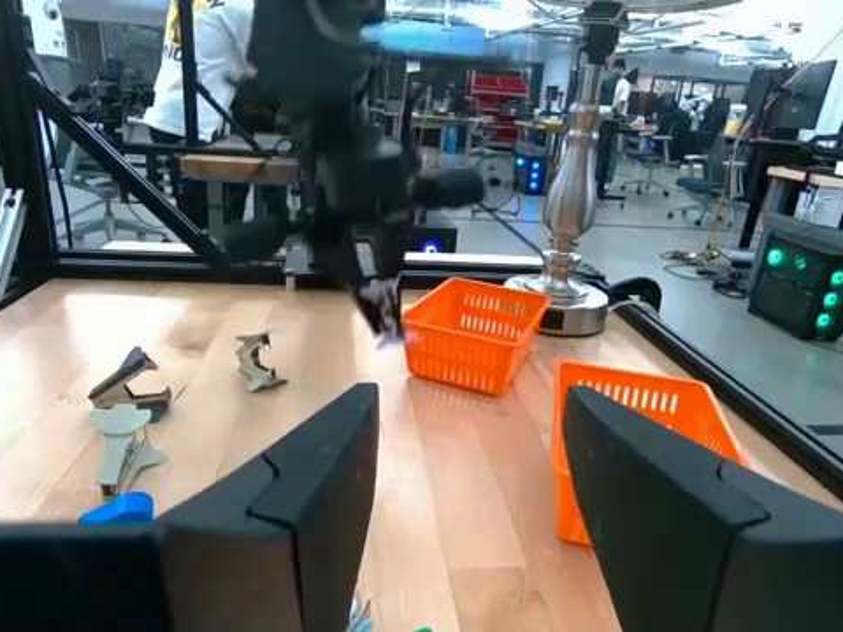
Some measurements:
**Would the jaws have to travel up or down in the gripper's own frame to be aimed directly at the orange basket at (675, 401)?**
down

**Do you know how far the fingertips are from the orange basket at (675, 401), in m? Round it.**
approx. 0.37 m

